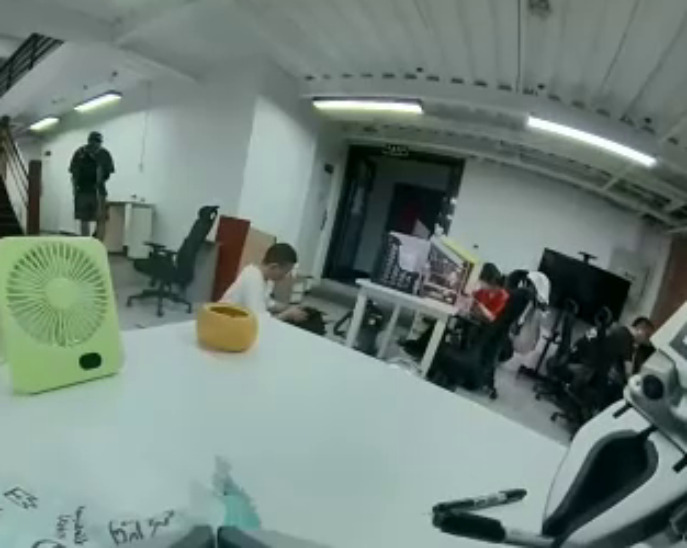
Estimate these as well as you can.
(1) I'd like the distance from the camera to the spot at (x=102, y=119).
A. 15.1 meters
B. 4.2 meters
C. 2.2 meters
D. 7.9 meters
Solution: B.
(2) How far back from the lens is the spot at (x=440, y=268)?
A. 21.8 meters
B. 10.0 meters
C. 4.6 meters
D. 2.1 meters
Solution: D.
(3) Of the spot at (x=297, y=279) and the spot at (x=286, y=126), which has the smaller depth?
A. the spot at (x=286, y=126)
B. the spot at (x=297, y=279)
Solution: A.
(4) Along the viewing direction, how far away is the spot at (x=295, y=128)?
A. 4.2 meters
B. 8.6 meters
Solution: A.
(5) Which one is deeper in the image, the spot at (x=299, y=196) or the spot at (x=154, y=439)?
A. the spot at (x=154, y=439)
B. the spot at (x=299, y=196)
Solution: B.
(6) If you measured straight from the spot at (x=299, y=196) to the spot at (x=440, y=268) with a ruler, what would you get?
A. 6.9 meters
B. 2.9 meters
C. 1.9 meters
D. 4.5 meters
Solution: B.
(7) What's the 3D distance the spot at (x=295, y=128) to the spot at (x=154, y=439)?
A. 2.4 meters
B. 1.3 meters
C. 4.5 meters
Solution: C.
